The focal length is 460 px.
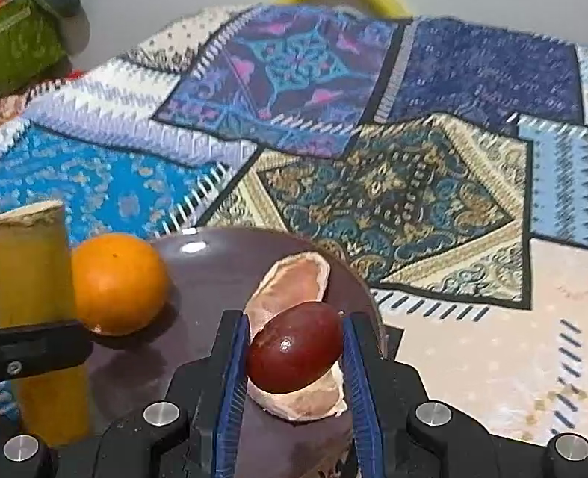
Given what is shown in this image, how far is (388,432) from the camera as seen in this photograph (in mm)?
73

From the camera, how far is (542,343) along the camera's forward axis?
9.03 inches

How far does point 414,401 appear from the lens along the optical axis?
8.3 cm

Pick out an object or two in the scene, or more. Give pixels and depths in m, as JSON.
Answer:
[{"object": "peeled pomelo segment", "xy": [296, 281], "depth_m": 0.257}, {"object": "table", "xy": [565, 364], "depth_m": 0.218}, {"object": "dark red oval fruit", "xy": [294, 346], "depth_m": 0.111}]

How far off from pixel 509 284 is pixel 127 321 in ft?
0.746

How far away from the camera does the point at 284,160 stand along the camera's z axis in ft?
1.282

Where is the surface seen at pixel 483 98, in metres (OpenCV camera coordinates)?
(0.171, -0.124, 0.378)

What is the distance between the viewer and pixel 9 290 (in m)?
0.148

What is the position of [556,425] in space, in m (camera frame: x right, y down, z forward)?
(0.135, 0.097, 0.196)

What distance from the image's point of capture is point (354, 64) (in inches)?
18.46

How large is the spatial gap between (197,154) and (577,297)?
0.324 metres

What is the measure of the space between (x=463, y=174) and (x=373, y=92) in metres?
0.148

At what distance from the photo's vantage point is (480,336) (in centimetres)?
24.1

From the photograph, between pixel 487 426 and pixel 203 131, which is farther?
pixel 203 131

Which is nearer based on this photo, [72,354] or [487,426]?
[72,354]

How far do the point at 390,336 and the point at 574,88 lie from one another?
0.325m

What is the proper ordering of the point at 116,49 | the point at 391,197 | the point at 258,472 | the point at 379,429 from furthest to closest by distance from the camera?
1. the point at 116,49
2. the point at 391,197
3. the point at 258,472
4. the point at 379,429

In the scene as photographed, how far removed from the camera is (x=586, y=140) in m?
0.346
